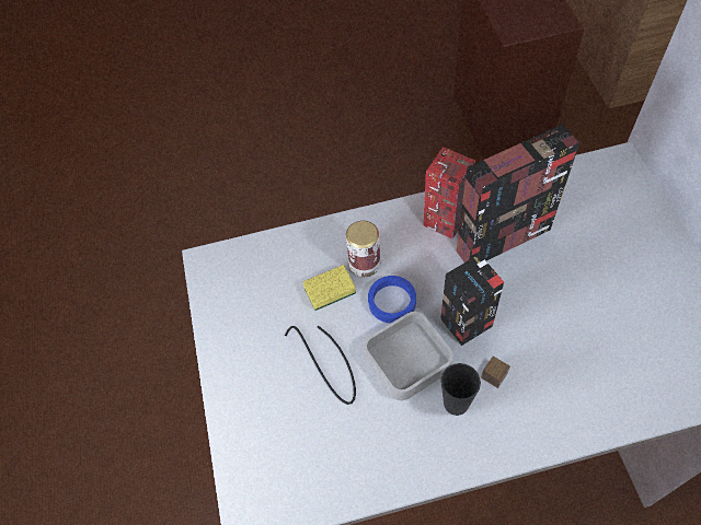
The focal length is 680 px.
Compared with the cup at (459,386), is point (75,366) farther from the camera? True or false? True.
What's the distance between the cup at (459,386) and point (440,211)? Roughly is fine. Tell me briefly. Best guess: 0.4 meters.
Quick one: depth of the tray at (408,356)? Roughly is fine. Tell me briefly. Depth: 1.3 meters.
